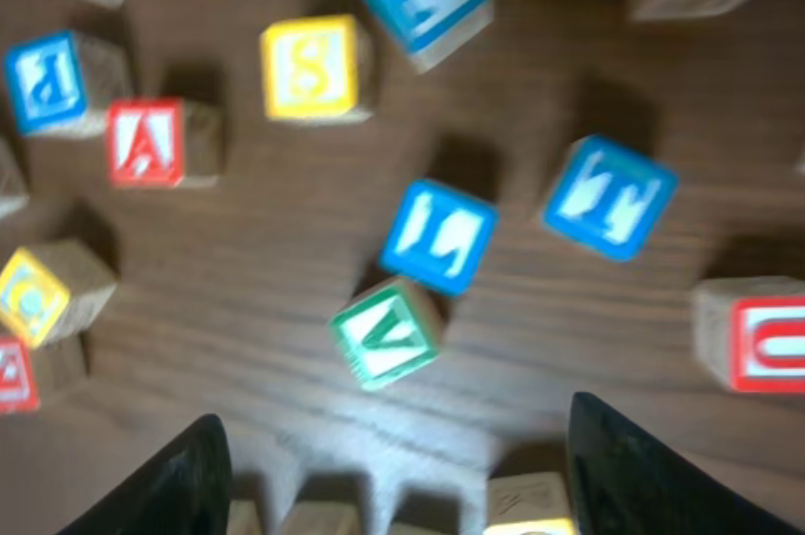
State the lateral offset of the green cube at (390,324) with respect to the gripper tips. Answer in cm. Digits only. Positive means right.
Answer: 0.2
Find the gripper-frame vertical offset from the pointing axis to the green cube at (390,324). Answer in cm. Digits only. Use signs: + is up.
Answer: -2.8
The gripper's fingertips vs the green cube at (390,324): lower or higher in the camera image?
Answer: lower
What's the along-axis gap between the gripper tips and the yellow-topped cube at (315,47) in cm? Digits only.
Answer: 11.7
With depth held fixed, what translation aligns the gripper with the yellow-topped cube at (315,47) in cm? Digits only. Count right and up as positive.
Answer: -2.3, 5.9
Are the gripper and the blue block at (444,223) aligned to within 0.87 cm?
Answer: no
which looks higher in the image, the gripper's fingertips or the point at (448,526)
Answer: the gripper's fingertips
